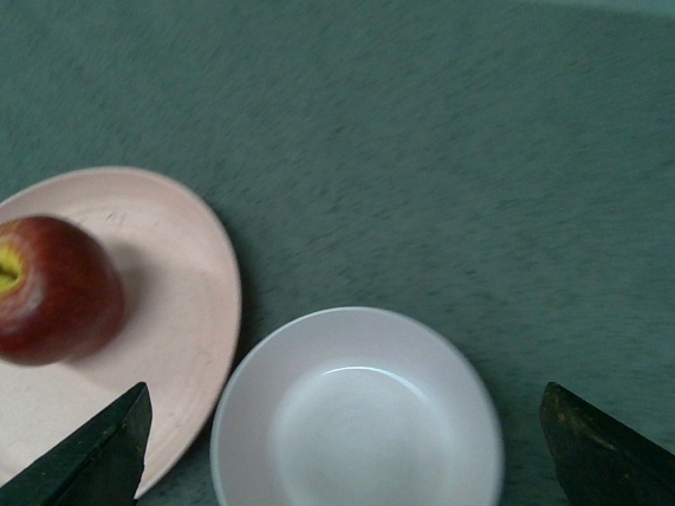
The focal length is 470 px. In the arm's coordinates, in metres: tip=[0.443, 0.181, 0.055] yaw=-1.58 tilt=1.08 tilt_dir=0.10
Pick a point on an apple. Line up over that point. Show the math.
Apple: pixel (36, 289)
Where the gripper would land: (377, 495)
Offset right in the picture ≈ -0.152 m
Offset up in the picture ≈ 0.084 m
Picture right, in the arm's axes = (cos(yaw), sin(yaw)) = (cos(-1.58), sin(-1.58)) = (-0.009, -1.000)
Picture up, in the arm's axes = (-sin(yaw), cos(yaw)) = (1.000, -0.009)
Move = offset right * picture right + offset up * picture up = -0.152 * (-0.009, -1.000) + 0.084 * (1.000, -0.009) = (0.085, 0.151) m
Target = tip + move = (0.443, 0.181) + (0.085, 0.151) = (0.528, 0.332) m
Distance to move = sqrt(0.085^2 + 0.151^2) = 0.173 m
Lined up already (within 0.02 m)? 0.173 >= 0.02, so no
